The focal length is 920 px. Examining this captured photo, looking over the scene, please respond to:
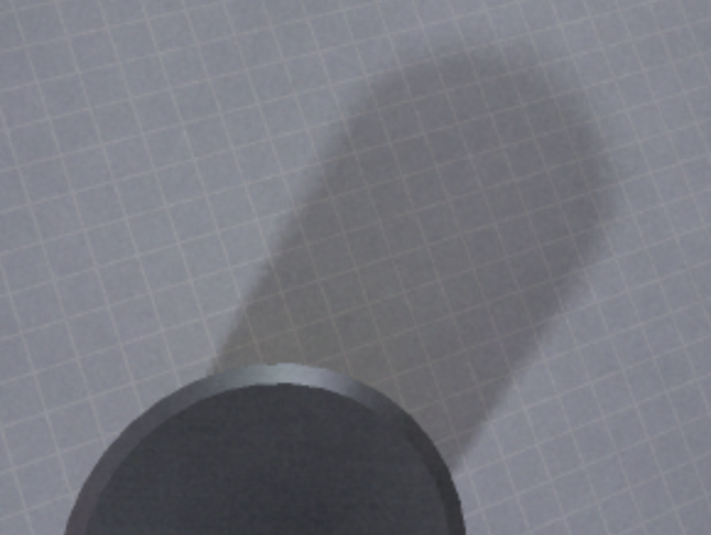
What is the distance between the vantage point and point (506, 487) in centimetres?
28.8

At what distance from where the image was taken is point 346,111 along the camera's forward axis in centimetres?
30.5

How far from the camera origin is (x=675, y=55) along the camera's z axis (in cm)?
31.9

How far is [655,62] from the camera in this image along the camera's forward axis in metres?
0.32

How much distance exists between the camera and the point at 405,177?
0.30 metres

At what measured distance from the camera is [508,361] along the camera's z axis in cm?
29.5

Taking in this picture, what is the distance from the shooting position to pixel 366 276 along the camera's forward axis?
29.6cm
